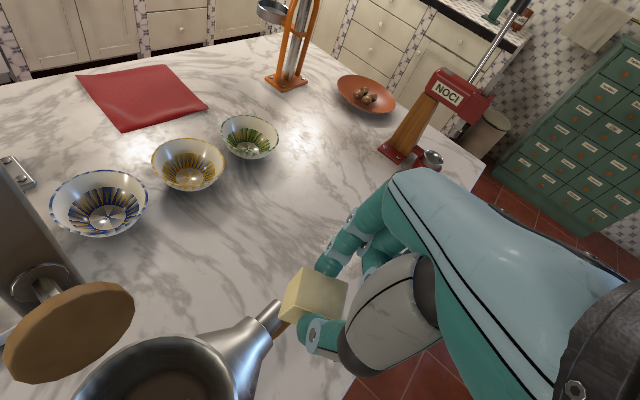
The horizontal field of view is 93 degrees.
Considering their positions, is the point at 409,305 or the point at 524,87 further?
the point at 524,87

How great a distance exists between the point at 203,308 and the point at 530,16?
2.608 meters

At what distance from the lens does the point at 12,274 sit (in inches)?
4.47

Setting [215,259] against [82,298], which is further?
[215,259]

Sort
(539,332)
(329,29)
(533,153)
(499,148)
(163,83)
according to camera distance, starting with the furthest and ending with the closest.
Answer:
(499,148) → (329,29) → (533,153) → (163,83) → (539,332)

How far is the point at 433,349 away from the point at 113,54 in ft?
8.104

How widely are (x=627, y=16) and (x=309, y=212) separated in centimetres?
244.7

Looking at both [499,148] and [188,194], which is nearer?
[188,194]

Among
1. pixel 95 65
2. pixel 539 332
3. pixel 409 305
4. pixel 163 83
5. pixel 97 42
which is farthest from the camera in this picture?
pixel 95 65

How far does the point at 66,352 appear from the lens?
107mm

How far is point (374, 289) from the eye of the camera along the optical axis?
10.2cm

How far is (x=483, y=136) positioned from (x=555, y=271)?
8.898ft

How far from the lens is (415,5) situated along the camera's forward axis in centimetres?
200.5

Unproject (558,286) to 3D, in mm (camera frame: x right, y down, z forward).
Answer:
(51, 18, 65)

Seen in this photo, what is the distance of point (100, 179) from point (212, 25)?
2262 mm

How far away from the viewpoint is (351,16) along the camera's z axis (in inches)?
90.25

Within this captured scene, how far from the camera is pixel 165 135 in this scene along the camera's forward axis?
645 mm

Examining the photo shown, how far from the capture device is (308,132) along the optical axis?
79.8 centimetres

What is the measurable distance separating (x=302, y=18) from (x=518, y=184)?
237.2 centimetres

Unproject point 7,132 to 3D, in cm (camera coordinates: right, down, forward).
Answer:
(-55.3, -11.9, 54.0)

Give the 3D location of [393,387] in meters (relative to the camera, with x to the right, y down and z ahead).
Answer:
(0.308, 0.786, 1.279)

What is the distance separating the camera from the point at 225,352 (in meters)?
0.225

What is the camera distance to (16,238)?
0.359ft
